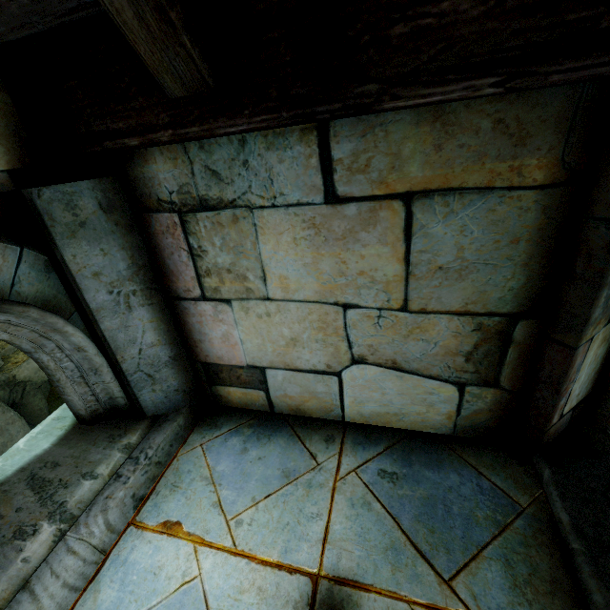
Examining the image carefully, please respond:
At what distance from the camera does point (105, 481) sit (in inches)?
55.3

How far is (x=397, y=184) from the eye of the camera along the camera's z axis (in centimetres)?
107

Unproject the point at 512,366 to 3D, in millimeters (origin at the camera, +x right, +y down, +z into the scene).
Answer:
(884, 262, 1301)

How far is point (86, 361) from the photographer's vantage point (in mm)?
1526

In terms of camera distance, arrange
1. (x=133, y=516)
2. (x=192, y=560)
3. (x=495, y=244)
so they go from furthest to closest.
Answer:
(x=133, y=516)
(x=192, y=560)
(x=495, y=244)

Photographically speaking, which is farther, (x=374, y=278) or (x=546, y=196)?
(x=374, y=278)

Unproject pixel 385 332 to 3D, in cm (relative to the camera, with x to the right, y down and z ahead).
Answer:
(36, 12, 138)

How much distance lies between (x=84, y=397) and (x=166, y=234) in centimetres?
99

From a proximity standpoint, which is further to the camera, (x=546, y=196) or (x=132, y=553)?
(x=132, y=553)

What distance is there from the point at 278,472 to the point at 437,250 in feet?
4.16

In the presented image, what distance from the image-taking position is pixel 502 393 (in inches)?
54.2

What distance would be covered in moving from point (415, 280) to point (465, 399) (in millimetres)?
673

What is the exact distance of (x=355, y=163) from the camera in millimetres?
1072

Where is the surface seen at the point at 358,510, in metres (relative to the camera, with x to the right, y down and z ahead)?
(0.23, 0.89, 1.32)

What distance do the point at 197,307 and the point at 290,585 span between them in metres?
1.24

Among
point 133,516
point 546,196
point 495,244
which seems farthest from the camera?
point 133,516

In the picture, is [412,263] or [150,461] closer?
[412,263]

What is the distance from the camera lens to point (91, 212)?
124 cm

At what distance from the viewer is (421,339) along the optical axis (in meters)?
1.35

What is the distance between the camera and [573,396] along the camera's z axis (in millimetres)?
1357

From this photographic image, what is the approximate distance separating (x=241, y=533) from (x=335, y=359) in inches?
33.4

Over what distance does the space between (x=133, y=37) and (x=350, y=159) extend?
722 mm

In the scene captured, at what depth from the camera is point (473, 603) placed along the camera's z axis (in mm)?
1024
